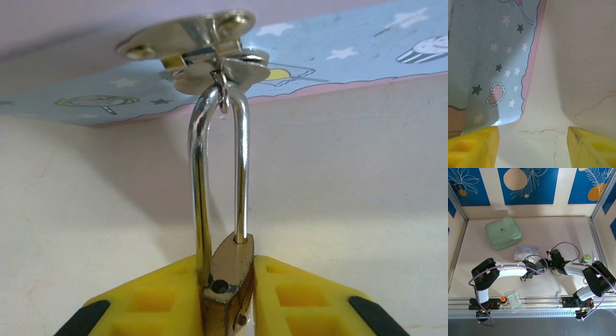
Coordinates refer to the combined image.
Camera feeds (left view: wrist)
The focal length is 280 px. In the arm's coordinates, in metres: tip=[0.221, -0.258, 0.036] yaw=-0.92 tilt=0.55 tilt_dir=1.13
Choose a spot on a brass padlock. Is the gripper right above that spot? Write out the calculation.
Brass padlock: at (229, 276)
Going straight down, the gripper lands at: (229, 268)
Gap right in the image: about 0.005 m
Gap up in the image: about 0.003 m
Image right, in the arm's axes = (cos(yaw), sin(yaw)) = (cos(-0.92), sin(-0.92)) = (0.606, -0.796)
Image up, in the arm's axes = (-sin(yaw), cos(yaw)) = (0.796, 0.606)
Move = gap right * image right + gap up * image up = 0.005 * (0.606, -0.796) + 0.003 * (0.796, 0.606) = (0.005, -0.002) m
Goal = tip + move = (0.221, -0.258) + (0.005, -0.002) = (0.226, -0.260) m
Distance to move = sqrt(0.005^2 + (-0.002)^2) = 0.005 m
Lined up (within 0.02 m)? 0.005 < 0.02, so yes
